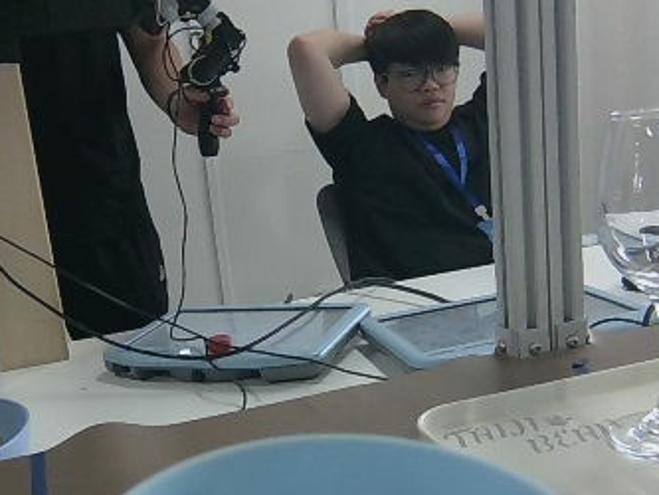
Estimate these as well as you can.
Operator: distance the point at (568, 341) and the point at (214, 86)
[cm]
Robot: 83.0
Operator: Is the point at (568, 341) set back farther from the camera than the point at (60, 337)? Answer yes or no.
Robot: No.
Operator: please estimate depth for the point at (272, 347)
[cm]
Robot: 107.7
